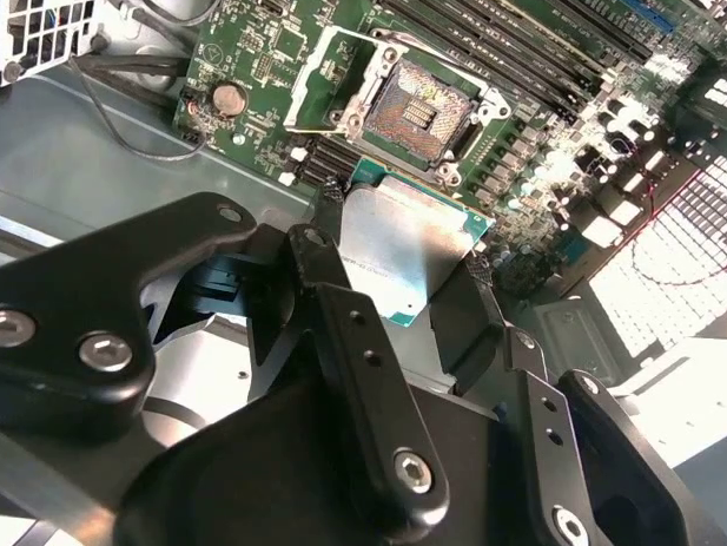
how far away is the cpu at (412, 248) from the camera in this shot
From the viewpoint of this photo, the cpu at (412, 248) is 0.15 meters away.
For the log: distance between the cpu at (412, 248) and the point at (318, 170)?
The distance separating the cpu at (412, 248) and the point at (318, 170) is roughly 0.19 meters.
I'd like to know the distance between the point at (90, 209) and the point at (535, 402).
The distance of the point at (90, 209) from the point at (535, 402) is about 0.23 meters.
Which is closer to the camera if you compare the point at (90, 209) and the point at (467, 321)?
In the depth comparison of the point at (90, 209) and the point at (467, 321), the closer one is the point at (467, 321).
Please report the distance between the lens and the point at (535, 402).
The z-distance from the camera to the point at (535, 402) is 0.09 meters.
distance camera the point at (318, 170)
From the viewpoint of this photo, the point at (318, 170) is 0.33 meters away.
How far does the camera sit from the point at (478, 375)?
The estimated depth of the point at (478, 375) from the camera is 0.12 meters.
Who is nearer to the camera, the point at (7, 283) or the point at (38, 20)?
Of the point at (7, 283) and the point at (38, 20), nearest the camera position is the point at (7, 283).
